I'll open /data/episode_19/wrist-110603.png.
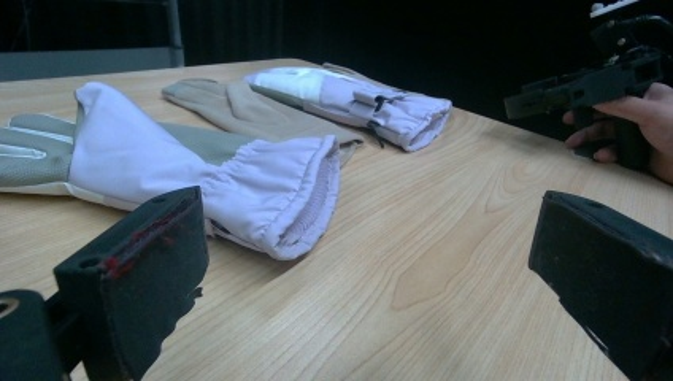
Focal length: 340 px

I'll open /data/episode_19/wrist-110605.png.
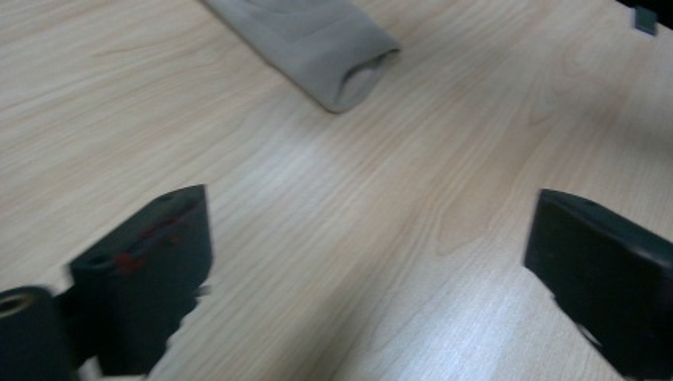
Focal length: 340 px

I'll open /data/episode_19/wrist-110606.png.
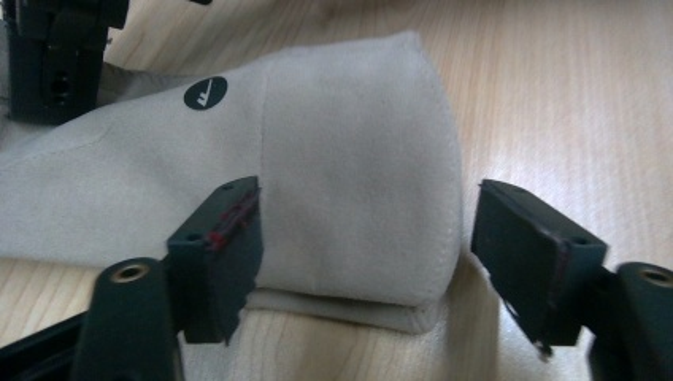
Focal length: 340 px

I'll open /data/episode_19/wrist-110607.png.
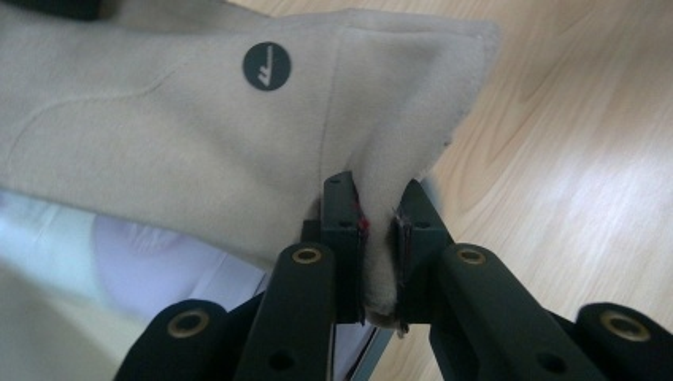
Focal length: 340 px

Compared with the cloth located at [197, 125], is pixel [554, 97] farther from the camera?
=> Yep.
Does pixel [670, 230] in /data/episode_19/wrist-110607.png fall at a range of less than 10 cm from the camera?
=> Nope.
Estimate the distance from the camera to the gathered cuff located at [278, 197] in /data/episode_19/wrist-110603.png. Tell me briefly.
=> 18.0 cm, roughly.
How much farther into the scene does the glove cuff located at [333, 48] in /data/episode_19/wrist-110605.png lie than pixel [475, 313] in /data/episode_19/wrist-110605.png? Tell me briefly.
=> 7.2 cm.
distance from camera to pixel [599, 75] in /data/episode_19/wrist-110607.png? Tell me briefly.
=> Pixel [599, 75] in /data/episode_19/wrist-110607.png sits about 22.2 cm away.
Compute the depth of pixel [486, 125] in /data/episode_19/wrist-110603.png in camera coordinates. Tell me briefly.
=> I'd say 42.5 cm.
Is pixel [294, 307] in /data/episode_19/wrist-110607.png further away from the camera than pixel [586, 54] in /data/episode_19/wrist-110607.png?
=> Nope.
